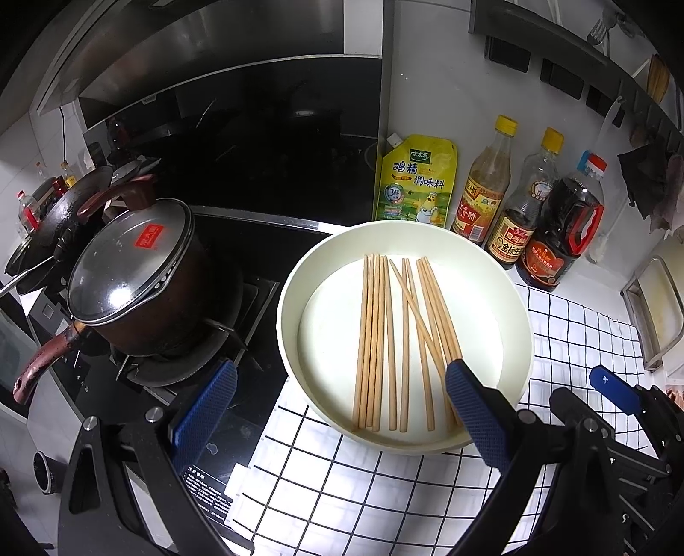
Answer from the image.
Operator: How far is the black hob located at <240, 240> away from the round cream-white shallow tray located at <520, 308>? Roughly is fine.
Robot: 46 centimetres.
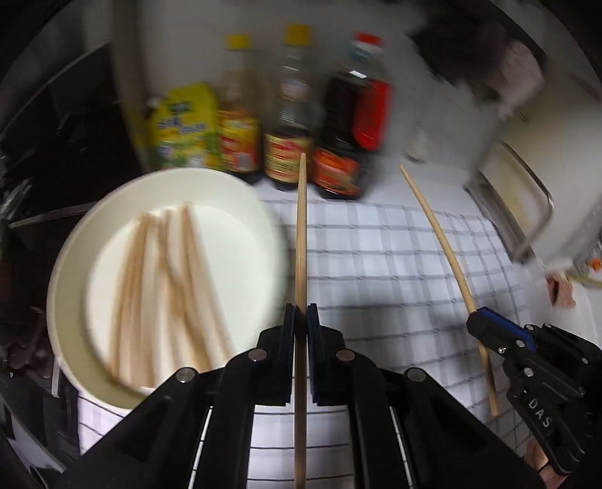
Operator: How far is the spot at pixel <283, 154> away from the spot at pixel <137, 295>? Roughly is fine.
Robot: 27 centimetres.
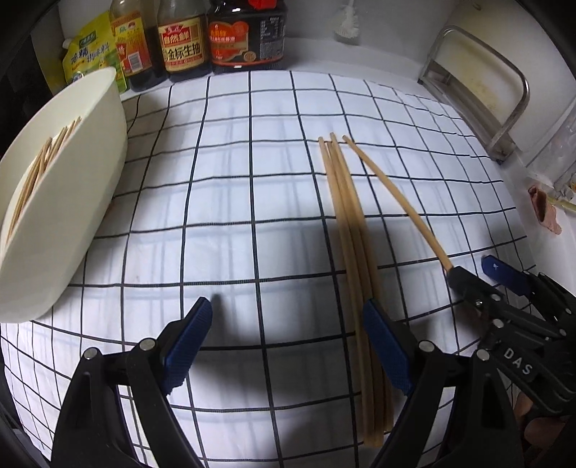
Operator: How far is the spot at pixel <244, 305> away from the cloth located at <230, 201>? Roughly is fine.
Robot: 7 centimetres.
